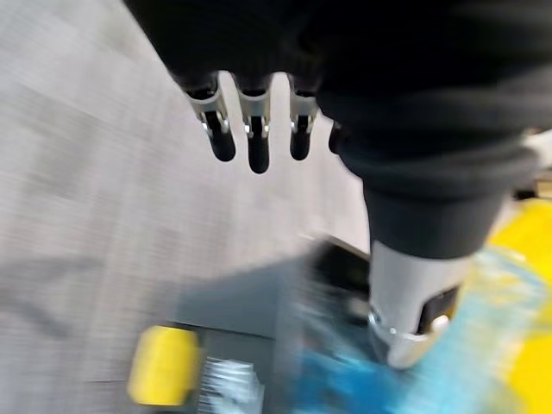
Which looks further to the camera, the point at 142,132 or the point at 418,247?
the point at 142,132

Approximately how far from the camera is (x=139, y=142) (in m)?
0.578

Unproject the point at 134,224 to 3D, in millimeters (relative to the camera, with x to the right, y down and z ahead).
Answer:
(-299, 20, 524)

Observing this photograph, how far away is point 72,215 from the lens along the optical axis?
0.457 metres

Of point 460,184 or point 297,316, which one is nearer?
point 460,184

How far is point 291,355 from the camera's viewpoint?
19.5 centimetres

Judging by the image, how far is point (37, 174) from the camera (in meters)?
0.437

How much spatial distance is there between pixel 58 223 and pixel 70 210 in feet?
0.097

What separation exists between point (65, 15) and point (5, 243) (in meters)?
0.480

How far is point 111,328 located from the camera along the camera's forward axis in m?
0.454

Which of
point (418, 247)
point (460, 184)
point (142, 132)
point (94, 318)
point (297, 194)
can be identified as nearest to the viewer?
point (460, 184)

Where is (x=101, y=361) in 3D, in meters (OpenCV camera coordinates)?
(-0.302, 0.243, 0.432)

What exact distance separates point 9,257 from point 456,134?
562 mm

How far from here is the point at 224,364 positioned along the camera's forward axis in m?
0.273

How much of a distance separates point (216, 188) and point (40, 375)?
1.556ft

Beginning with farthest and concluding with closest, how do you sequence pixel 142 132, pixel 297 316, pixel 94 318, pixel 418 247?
pixel 142 132
pixel 94 318
pixel 297 316
pixel 418 247

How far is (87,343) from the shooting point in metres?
0.427

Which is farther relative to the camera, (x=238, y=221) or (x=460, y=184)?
(x=238, y=221)

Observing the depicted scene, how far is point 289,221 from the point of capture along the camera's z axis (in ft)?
2.828

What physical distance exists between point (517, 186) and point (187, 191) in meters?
0.626

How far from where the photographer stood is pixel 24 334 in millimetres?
378

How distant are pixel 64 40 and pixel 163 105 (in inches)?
8.20

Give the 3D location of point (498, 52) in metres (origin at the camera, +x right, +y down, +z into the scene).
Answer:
(0.045, -0.034, 0.055)
